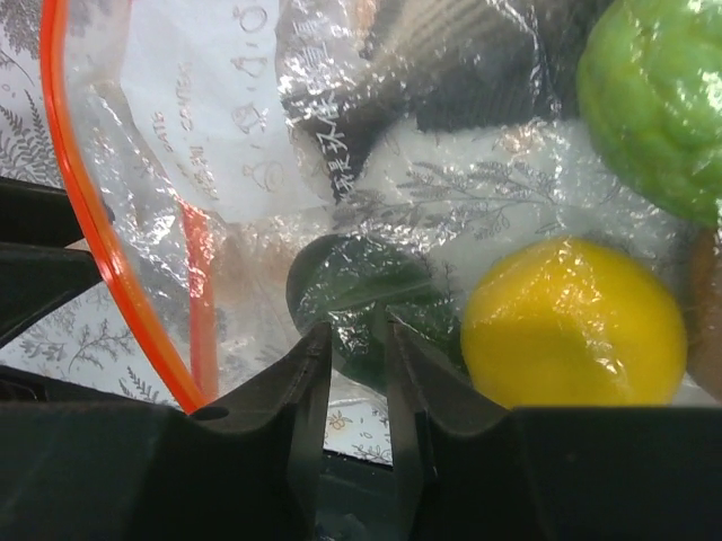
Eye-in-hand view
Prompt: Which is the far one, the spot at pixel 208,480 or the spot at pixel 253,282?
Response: spot at pixel 253,282

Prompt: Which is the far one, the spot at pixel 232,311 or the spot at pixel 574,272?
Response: spot at pixel 232,311

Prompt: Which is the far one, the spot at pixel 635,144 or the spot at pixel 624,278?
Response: spot at pixel 624,278

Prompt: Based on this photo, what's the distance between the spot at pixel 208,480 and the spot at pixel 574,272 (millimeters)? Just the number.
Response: 128

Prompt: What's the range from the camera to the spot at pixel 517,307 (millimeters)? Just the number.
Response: 144

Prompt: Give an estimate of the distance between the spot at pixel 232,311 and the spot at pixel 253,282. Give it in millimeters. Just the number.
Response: 28

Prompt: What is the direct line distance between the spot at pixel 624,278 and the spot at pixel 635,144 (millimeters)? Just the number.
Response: 43

